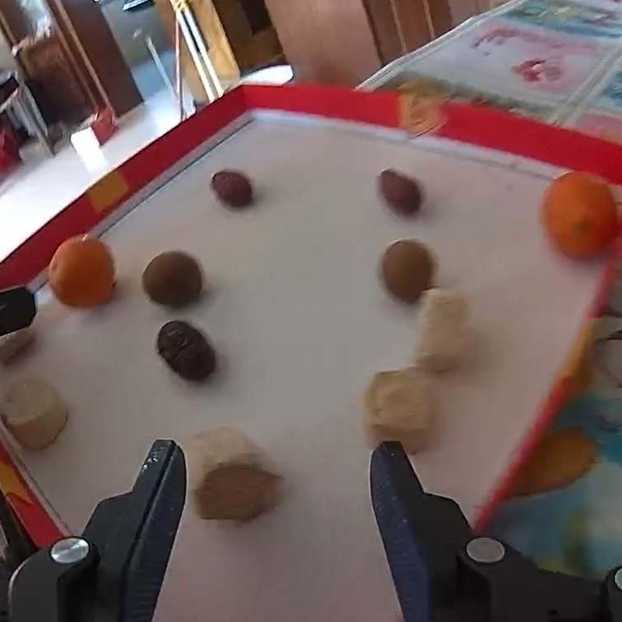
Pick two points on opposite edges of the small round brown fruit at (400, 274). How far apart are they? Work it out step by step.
Real size ≈ 2.1 cm
Endpoints: (387, 289), (426, 248)
Apparent size = √((426 - 387)² + (289 - 248)²) = 57 px
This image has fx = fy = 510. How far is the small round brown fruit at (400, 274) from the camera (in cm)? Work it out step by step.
Depth = focal length · real size / apparent size = 510 · 2.1 / 57 = 18.8 cm
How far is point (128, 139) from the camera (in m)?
2.91
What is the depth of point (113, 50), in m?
3.19
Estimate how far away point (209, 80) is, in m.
2.03
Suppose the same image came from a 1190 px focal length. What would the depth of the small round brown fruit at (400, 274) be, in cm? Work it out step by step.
Depth = focal length · real size / apparent size = 1190 · 2.1 / 57 = 43.8 cm
